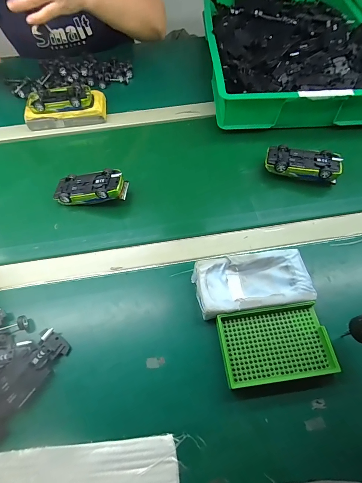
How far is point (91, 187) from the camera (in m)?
0.482
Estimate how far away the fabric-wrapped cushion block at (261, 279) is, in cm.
40.9
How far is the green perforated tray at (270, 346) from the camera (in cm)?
37.1
